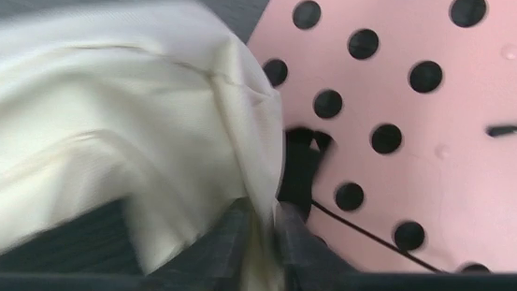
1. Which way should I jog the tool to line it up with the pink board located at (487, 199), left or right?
right
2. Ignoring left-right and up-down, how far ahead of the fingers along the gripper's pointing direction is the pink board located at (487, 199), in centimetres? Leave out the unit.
4.9
